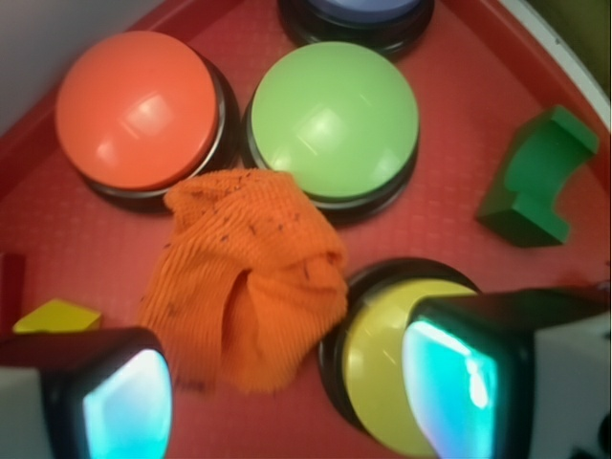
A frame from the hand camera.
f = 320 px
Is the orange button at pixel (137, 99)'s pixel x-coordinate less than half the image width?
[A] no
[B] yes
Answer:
B
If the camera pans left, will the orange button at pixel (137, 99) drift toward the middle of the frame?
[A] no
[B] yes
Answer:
B
